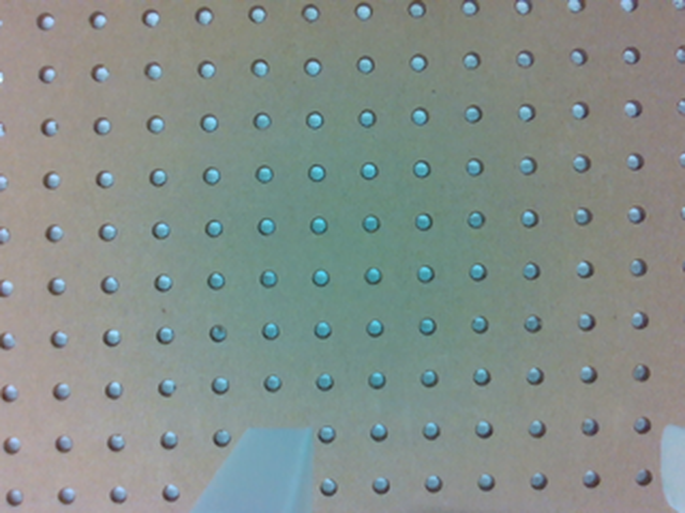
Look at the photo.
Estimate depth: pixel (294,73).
~314 mm

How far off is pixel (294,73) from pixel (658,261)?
~196 mm

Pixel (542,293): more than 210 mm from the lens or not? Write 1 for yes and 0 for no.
1

